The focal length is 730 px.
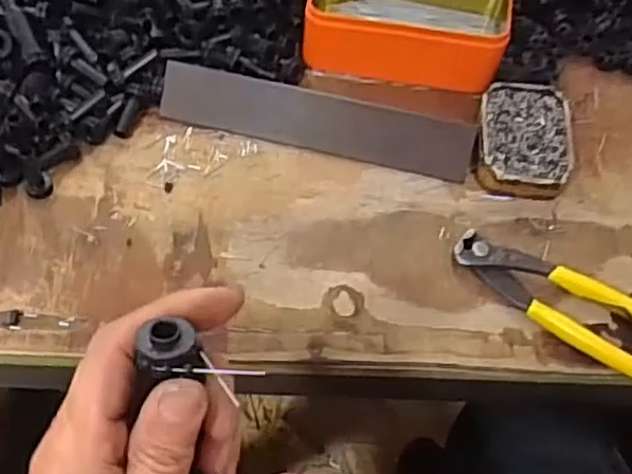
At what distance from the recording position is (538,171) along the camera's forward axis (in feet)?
1.67

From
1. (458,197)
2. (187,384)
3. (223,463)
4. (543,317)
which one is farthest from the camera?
(458,197)

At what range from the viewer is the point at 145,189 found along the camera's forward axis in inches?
19.37

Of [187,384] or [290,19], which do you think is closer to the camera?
[187,384]

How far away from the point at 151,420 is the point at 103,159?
0.32 m

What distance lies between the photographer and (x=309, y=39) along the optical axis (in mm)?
552

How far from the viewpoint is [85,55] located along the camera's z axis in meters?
0.53

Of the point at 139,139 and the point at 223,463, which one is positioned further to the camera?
the point at 139,139

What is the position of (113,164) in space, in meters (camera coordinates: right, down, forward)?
(-0.139, -0.048, 0.501)

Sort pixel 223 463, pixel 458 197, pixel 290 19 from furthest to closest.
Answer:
pixel 290 19
pixel 458 197
pixel 223 463

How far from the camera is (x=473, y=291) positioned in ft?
1.54

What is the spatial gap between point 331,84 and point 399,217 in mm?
127

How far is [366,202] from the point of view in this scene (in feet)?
1.65

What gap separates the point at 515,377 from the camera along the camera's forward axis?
1.447 ft

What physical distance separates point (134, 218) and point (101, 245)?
0.03m

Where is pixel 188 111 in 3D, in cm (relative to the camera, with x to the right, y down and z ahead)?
(-9.1, -8.6, 52.8)

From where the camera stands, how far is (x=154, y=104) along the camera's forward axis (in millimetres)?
528

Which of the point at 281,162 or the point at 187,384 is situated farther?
the point at 281,162

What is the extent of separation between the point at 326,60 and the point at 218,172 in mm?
125

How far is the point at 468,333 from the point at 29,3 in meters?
0.38

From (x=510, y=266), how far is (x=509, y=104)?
0.418 ft

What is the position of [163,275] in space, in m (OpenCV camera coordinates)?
(-0.097, 0.025, 0.458)

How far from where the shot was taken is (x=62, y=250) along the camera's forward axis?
460 mm
